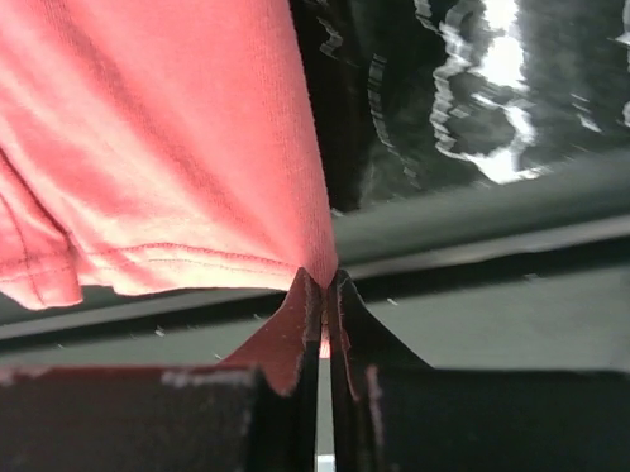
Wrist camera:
### which of pixel [510, 334] and pixel [482, 123] does the camera see from farther away
Pixel [510, 334], I'd say.

### Pixel [478, 171] — depth?
It's roughly 5.5 in from the lens.

### What's the as-the-crow-flies distance from pixel [425, 144] to pixel [510, 334]?
3.5 in

### how far is it pixel [581, 229] to pixel [272, 176]
That's roughly 3.9 in.

### In this picture, how far from the camera is pixel [329, 157]?
That's 5.7 in.

